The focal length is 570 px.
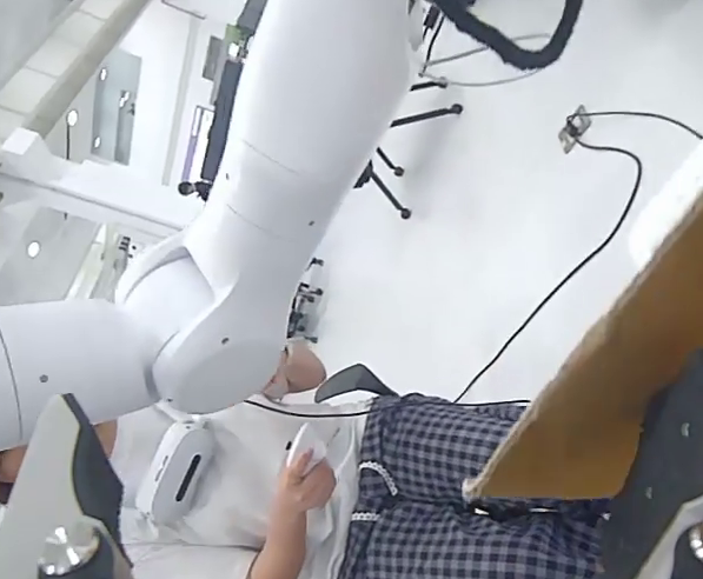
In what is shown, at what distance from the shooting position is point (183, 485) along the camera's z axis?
36.15 inches

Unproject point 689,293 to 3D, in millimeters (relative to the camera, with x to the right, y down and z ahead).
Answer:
(62, 0, 101)

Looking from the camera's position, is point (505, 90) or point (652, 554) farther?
point (505, 90)

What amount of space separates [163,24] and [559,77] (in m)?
4.597

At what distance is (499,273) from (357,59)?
1.708 metres

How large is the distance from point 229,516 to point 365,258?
2.618 m

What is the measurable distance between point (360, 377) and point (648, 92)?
1093mm

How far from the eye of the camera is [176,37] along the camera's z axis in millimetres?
5460

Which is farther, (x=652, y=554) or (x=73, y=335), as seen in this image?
(x=73, y=335)

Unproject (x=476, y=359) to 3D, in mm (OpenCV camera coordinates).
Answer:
(393, 238, 1875)

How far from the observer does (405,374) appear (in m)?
2.371

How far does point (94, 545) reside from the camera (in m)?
0.078

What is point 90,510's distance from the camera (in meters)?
0.090

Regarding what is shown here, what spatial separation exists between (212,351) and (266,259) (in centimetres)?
7.7

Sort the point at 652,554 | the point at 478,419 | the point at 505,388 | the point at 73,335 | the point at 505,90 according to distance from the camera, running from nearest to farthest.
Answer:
1. the point at 652,554
2. the point at 73,335
3. the point at 478,419
4. the point at 505,388
5. the point at 505,90

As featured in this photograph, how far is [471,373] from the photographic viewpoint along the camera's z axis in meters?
1.877

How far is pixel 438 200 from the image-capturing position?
8.718 ft

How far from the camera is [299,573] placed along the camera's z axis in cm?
93.9

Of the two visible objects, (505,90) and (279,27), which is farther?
(505,90)

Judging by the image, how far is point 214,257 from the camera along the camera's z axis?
35.6 centimetres

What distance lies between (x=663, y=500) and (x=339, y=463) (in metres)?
0.916

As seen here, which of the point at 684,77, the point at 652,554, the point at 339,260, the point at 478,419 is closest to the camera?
the point at 652,554

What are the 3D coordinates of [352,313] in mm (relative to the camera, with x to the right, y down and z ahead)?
(-42, 152, 3346)
